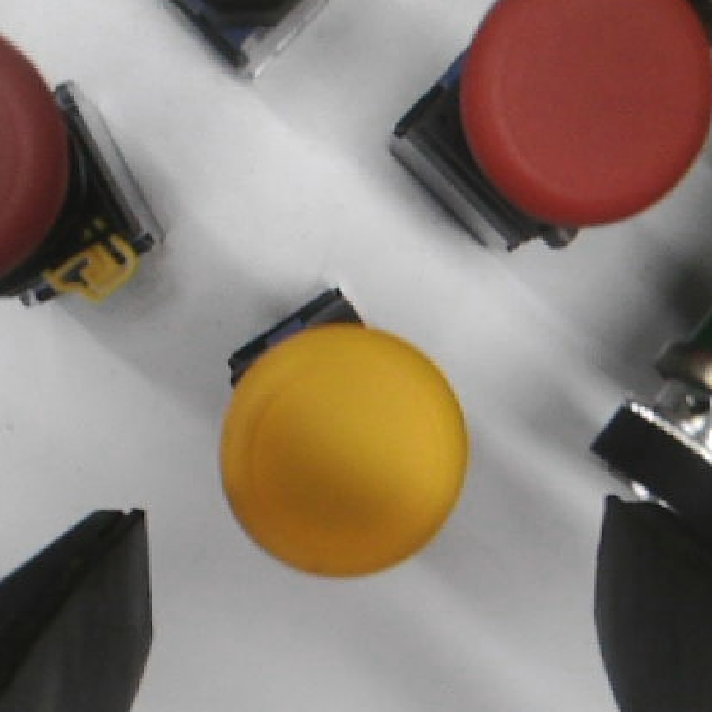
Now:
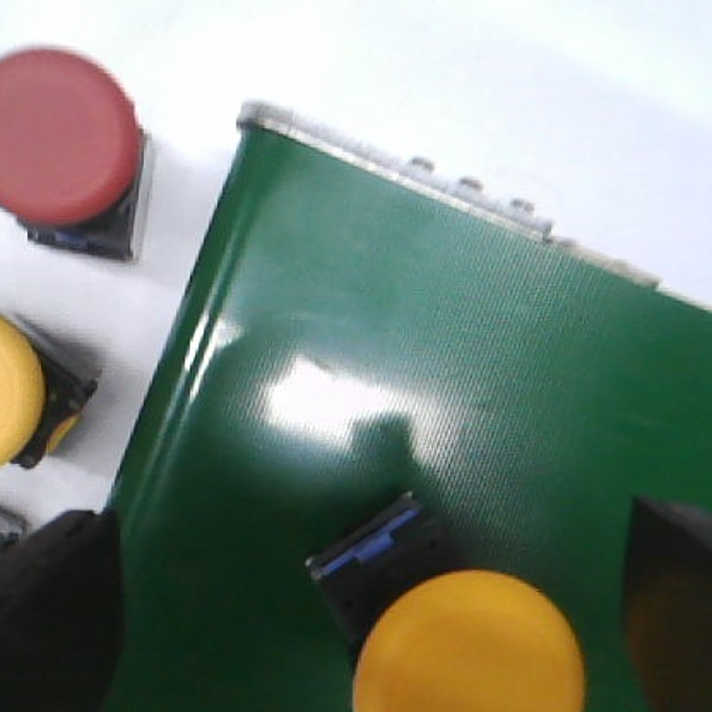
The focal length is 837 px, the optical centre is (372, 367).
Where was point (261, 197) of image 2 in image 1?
out of view
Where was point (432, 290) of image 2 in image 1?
out of view
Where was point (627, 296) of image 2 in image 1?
out of view
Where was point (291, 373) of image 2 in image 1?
out of view
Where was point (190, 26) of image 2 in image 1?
out of view
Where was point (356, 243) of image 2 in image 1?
out of view
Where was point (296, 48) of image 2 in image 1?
out of view
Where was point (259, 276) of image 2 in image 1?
out of view
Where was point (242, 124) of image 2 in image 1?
out of view
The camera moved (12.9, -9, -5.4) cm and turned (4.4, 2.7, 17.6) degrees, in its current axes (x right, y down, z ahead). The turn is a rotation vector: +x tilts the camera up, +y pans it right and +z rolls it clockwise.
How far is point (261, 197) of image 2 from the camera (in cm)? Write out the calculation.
Same point in image 1: out of view, so can't triangulate
Depth ≈ 20.0 cm
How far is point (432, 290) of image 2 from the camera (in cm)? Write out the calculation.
Same point in image 1: out of view, so can't triangulate
Depth ≈ 20.7 cm
